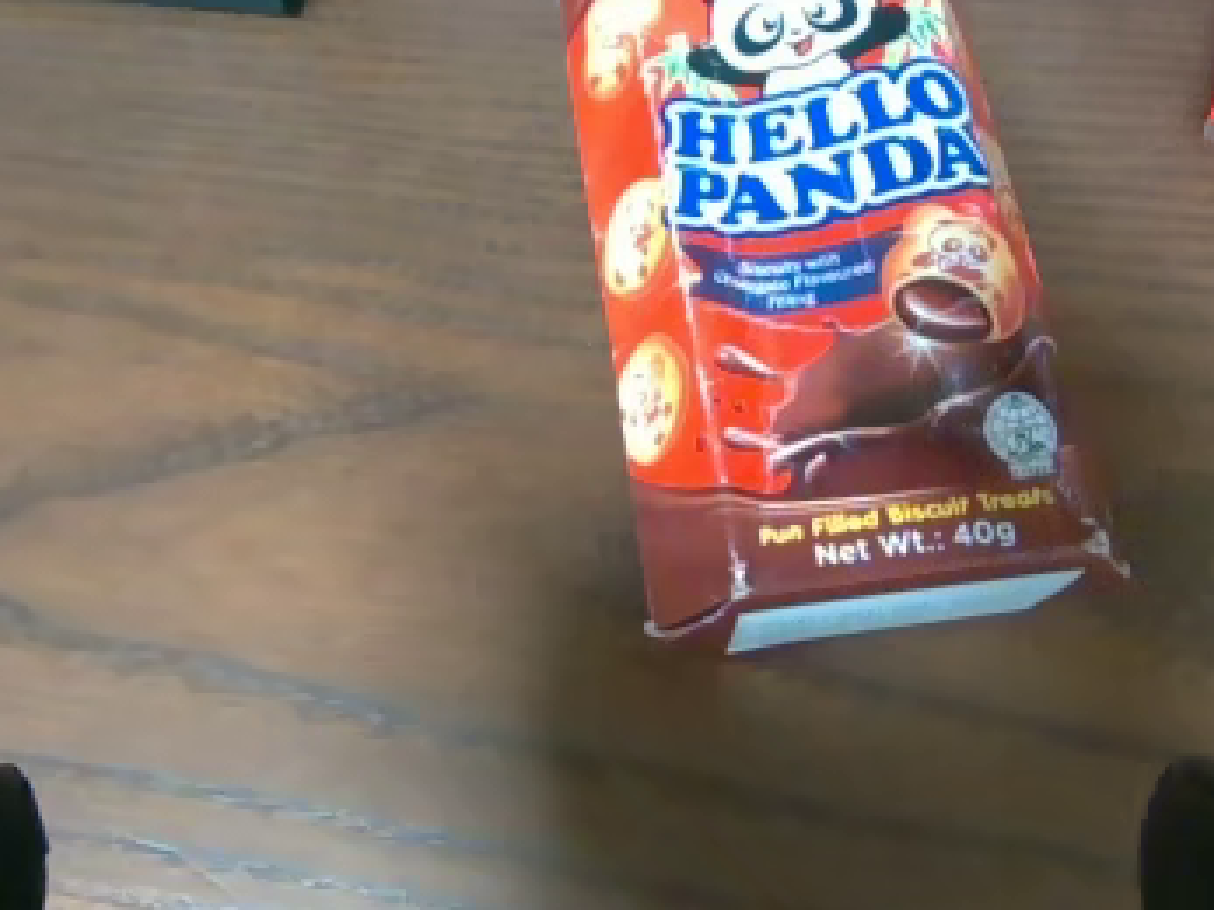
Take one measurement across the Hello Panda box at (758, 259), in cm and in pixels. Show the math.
Actual size: about 7.1 cm
Opposite edges: (598, 283), (1020, 220)
Size in the image = sqrt((1020 - 598)^2 + (283 - 220)^2) = 427 px
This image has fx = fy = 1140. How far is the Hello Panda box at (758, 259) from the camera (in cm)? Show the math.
Depth = focal length * actual size / size in the image = 1140 * 7.1 / 427 = 19.0 cm
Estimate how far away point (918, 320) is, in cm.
18.0
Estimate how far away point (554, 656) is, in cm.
20.6
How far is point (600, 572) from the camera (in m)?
0.211
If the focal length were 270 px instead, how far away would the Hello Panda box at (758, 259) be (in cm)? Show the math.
Depth = focal length * actual size / size in the image = 270 * 7.1 / 427 = 4.5 cm
